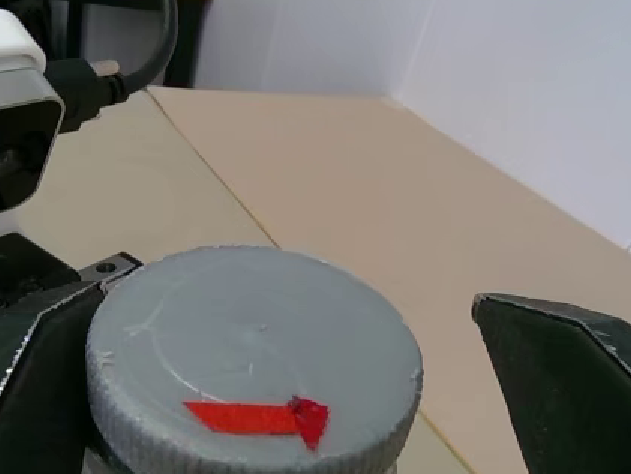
How far away from the viewer does the grey lid at 252,357 sit? Answer: 8 centimeters.
between point 534,189 and point 65,335 which is further from camera Answer: Point 534,189.
Compute the depth of point 318,441 in camera coordinates. Answer: 7 centimeters.
how far away is point 269,261 from the camera in this shot Answer: 9 centimeters.
hey which is further back, point 204,210 or point 558,431 Answer: Point 204,210.
Check whether the distance from the camera to point 534,453 exceeds 10 centimeters. Answer yes or no. Answer: No.
distance from the grey lid at 252,357 to point 204,210? Answer: 41 centimeters.
